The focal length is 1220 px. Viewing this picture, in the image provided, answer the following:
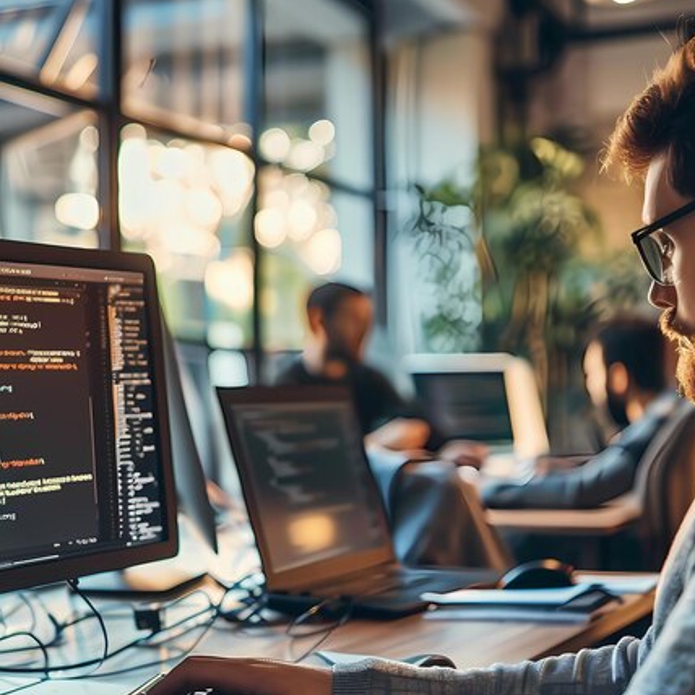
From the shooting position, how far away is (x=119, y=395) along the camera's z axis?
1.49 m

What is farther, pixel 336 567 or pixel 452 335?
pixel 452 335

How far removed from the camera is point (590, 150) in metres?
7.16

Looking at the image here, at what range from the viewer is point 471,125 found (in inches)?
269

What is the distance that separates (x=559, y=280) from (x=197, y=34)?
2.24 meters

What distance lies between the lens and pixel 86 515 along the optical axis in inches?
56.3

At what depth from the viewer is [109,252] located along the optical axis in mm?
1517

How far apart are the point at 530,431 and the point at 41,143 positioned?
6.00 m

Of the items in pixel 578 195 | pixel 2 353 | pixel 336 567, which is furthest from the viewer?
pixel 578 195

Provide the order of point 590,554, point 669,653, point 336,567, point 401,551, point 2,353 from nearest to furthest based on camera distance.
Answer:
point 669,653, point 2,353, point 336,567, point 401,551, point 590,554

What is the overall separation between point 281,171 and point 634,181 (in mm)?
4289

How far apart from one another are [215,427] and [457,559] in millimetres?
560

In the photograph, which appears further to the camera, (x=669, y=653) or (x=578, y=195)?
(x=578, y=195)

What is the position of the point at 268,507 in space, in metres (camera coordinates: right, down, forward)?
(-0.12, 0.24, 1.85)

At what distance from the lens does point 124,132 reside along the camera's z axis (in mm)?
4314

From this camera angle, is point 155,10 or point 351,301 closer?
point 351,301

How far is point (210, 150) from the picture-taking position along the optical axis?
196 inches

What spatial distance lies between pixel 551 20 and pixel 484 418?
3555 mm

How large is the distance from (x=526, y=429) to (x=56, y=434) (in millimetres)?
3434

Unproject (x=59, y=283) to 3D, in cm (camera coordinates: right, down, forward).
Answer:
(-34, -7, 143)

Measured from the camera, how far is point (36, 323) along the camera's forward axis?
4.55 ft

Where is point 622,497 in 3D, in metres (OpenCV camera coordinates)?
(0.93, 0.51, 4.08)

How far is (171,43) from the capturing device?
561 centimetres
